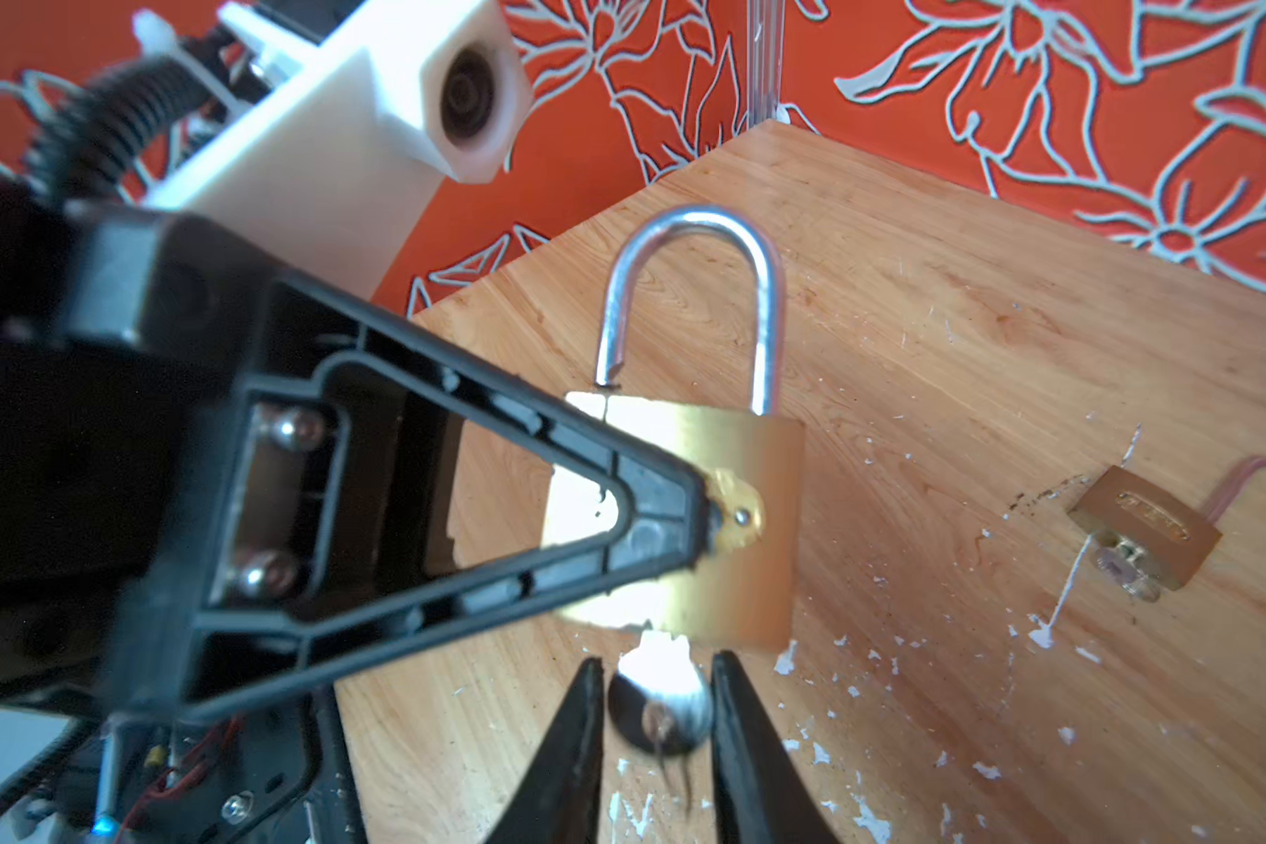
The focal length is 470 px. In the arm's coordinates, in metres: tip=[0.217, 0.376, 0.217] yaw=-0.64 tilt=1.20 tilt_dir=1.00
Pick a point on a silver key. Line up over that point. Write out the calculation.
Silver key: at (662, 712)
Going straight down, the gripper lands at: (653, 677)
Gap right in the picture ≈ 0.003 m
Gap up in the picture ≈ -0.007 m
Picture right, in the arm's axes = (cos(yaw), sin(yaw)) = (cos(-0.64), sin(-0.64)) = (0.802, -0.597)
Picture up, in the arm's axes = (-sin(yaw), cos(yaw)) = (0.597, 0.802)
Move = gap right × picture right + gap up × picture up = 0.003 × (0.802, -0.597) + (-0.007) × (0.597, 0.802) = (-0.002, -0.007) m
Goal = tip + move = (0.217, 0.376) + (-0.002, -0.007) = (0.215, 0.369) m
Distance to move = √((-0.002)² + (-0.007)²) = 0.007 m
Lined up already (within 0.02 m)? 0.007 < 0.02, so yes
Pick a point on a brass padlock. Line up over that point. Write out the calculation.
Brass padlock: at (737, 526)
Going straight down, the gripper lands at: (653, 677)
Gap right in the picture ≈ 0.020 m
Gap up in the picture ≈ 0.017 m
Picture right, in the arm's axes = (cos(yaw), sin(yaw)) = (cos(-0.64), sin(-0.64)) = (0.802, -0.597)
Picture up, in the arm's axes = (-sin(yaw), cos(yaw)) = (0.597, 0.802)
Move = gap right × picture right + gap up × picture up = 0.020 × (0.802, -0.597) + 0.017 × (0.597, 0.802) = (0.026, 0.002) m
Goal = tip + move = (0.217, 0.376) + (0.026, 0.002) = (0.243, 0.378) m
Distance to move = √(0.026² + 0.002²) = 0.026 m
Lined up already (within 0.02 m)? 0.026 ≥ 0.02, so no
